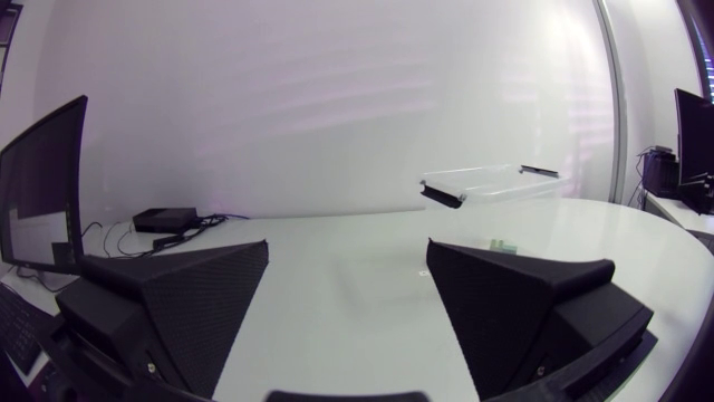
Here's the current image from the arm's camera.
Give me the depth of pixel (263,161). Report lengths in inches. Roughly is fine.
Roughly 31 in

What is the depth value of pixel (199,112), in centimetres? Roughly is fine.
Roughly 75 cm

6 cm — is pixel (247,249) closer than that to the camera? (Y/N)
N

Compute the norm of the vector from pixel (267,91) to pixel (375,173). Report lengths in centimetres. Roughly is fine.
Roughly 44 cm

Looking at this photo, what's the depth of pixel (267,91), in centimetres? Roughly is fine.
Roughly 74 cm

